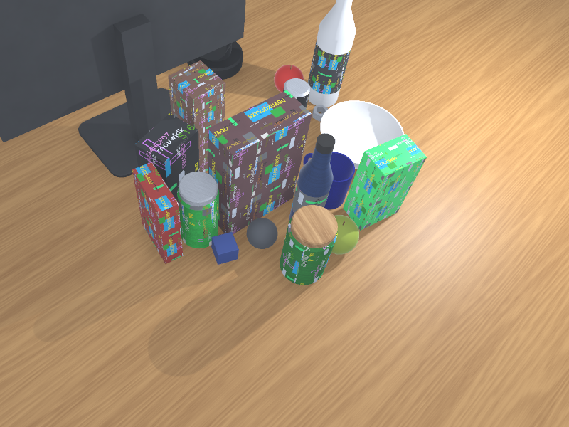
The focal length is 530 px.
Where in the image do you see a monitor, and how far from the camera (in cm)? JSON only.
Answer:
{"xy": [102, 62], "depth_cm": 90.2}

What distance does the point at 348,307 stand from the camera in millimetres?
937

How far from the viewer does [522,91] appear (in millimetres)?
1327

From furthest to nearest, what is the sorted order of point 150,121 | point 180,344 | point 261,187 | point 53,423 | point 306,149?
point 306,149 → point 150,121 → point 261,187 → point 180,344 → point 53,423

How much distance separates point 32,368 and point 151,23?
60.1 cm

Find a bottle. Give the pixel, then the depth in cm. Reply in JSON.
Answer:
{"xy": [315, 176], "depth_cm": 88.6}

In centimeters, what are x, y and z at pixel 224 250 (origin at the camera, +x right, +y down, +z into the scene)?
(-10.6, 6.5, 92.8)

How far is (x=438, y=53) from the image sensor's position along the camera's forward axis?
4.500ft

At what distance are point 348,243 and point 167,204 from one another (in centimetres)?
33.4

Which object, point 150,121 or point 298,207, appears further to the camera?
point 150,121

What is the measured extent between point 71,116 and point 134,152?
0.570 ft

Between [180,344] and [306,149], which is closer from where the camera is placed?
[180,344]

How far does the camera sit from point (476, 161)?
1.173m

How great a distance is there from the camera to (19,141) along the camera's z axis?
41.46 inches

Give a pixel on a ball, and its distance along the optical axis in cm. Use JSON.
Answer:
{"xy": [262, 233], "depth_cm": 93.9}

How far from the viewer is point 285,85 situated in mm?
1042

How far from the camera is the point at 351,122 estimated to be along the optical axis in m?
1.166

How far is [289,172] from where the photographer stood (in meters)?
0.962

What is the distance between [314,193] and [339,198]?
128 millimetres

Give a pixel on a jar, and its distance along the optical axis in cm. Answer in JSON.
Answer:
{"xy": [198, 208], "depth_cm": 85.7}

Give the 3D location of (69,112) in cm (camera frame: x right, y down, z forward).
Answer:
(-38.1, -17.9, 92.9)
